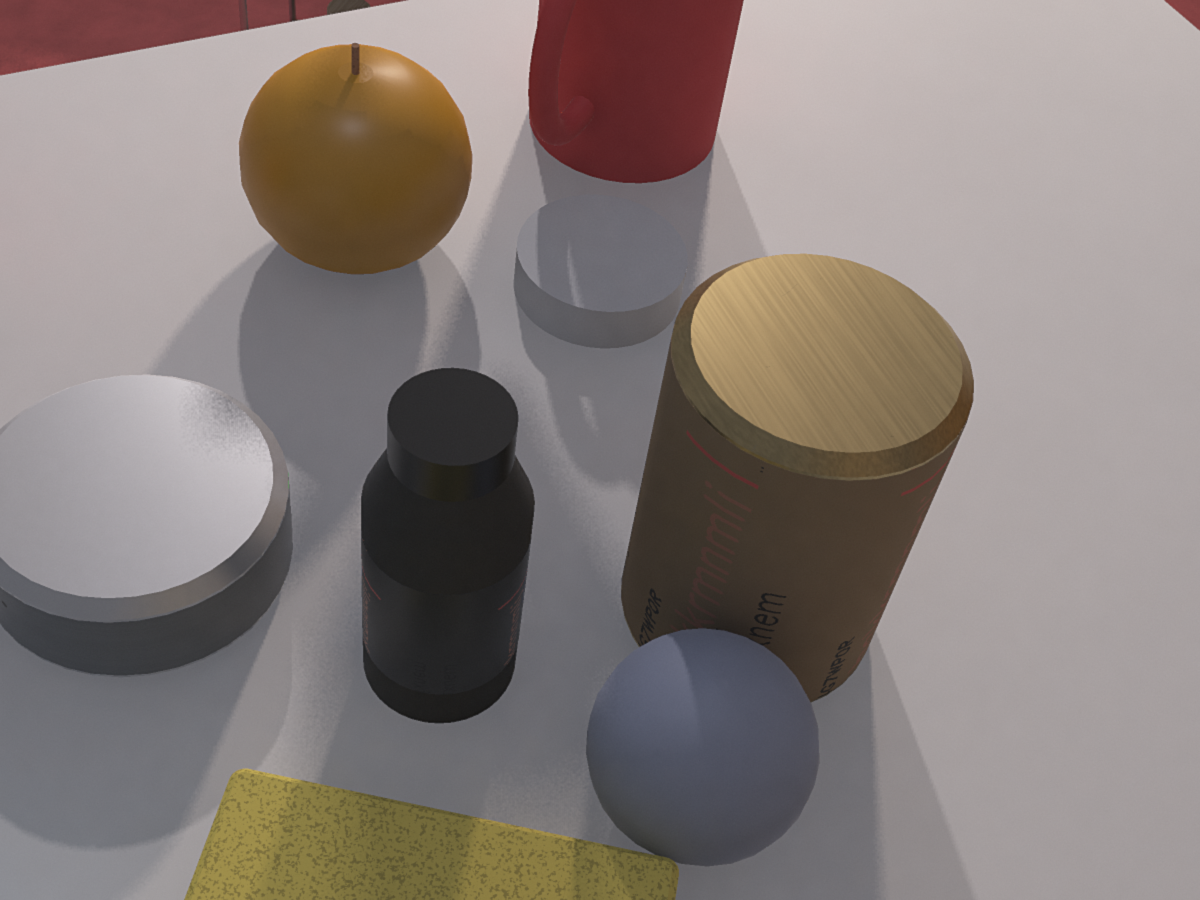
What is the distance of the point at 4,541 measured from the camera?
0.40 metres

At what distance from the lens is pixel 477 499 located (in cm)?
35.7

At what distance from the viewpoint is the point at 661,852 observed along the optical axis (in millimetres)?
373

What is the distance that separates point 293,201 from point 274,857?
0.693ft

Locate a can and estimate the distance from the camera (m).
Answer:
(793, 459), 0.348 m

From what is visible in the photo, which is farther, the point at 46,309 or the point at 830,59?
the point at 830,59

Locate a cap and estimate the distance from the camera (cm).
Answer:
(599, 271), 51.4 cm

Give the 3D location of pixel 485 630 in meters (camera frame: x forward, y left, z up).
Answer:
(0.388, 0.029, -0.045)

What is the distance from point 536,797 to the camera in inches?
15.97

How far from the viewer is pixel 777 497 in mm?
357

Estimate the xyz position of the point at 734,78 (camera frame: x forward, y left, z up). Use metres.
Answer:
(0.622, -0.054, 0.150)

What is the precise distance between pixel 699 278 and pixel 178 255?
179 mm

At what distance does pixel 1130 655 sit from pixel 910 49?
11.83 inches

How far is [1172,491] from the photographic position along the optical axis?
1.645ft

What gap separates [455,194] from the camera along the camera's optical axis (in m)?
0.50

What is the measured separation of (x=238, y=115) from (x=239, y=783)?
11.47 inches

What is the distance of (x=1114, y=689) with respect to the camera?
44.8 cm

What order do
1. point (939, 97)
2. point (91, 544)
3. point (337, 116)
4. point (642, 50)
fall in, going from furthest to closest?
point (939, 97), point (642, 50), point (337, 116), point (91, 544)

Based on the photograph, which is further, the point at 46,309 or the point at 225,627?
the point at 46,309
